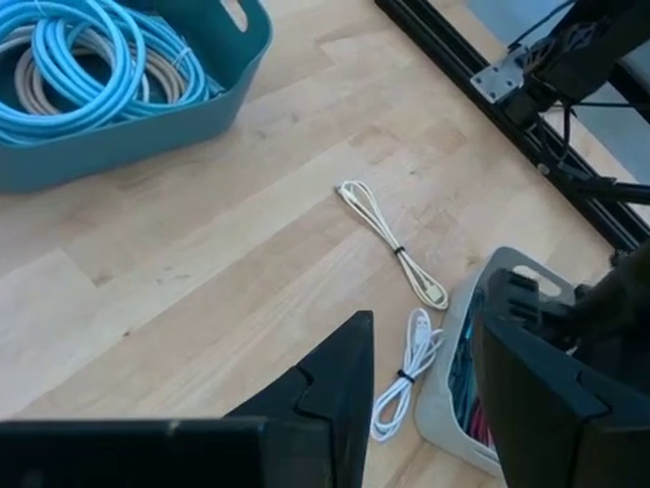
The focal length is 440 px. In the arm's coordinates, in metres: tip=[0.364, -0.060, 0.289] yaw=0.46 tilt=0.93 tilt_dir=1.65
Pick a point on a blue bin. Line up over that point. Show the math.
Blue bin: pixel (4, 168)
Going straight down, the gripper lands at: (227, 432)
Error right in the image ≈ -0.189 m
Error up in the image ≈ 0.165 m
Image right, in the arm's axes = (cos(yaw), sin(yaw)) = (cos(0.46), sin(0.46)) = (0.896, 0.444)
Image up, in the arm's axes = (-sin(yaw), cos(yaw)) = (-0.444, 0.896)
Move = error right · image right + error up · image up = -0.189 · (0.896, 0.444) + 0.165 · (-0.444, 0.896) = (-0.243, 0.064) m
Target = tip + move = (0.364, -0.060) + (-0.243, 0.064) = (0.121, 0.004) m
Distance to move = √((-0.243)² + 0.064²) = 0.251 m
Lined up before moving (within 0.02 m)? 0.251 ≥ 0.02, so no
